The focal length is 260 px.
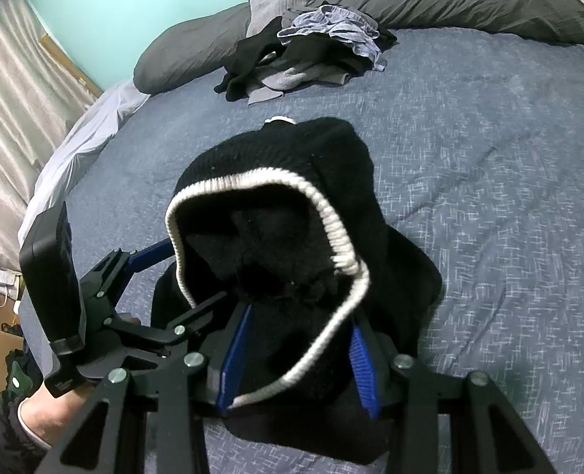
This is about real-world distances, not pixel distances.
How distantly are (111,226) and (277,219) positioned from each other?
21.49 inches

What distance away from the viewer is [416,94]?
357 millimetres

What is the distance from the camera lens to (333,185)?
0.371 feet

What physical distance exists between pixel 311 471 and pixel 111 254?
11.16 inches

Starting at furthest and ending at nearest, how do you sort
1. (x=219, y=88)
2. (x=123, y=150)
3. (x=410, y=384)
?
(x=123, y=150) → (x=219, y=88) → (x=410, y=384)

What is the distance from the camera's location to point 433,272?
7.81 inches

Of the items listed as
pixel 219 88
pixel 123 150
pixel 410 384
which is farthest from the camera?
pixel 123 150

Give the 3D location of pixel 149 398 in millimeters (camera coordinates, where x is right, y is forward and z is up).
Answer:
(-46, 64, -51)

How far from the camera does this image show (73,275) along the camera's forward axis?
133 millimetres

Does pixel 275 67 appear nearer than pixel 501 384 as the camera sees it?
No

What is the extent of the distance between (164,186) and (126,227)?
0.114 meters

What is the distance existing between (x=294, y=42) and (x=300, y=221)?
0.496 metres

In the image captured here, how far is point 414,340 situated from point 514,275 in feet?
0.391

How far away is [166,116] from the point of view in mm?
720

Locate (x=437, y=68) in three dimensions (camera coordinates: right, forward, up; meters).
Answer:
(0.276, 0.377, 0.328)

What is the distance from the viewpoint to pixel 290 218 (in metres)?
0.113

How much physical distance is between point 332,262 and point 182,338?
11.4 centimetres

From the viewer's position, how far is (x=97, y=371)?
0.370 ft

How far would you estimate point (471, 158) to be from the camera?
10.16 inches

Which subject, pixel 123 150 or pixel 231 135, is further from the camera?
pixel 123 150

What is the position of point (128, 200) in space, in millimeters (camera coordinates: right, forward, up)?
(-371, 515, 85)

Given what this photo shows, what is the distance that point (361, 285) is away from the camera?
10.3 centimetres

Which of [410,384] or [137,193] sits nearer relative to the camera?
[410,384]
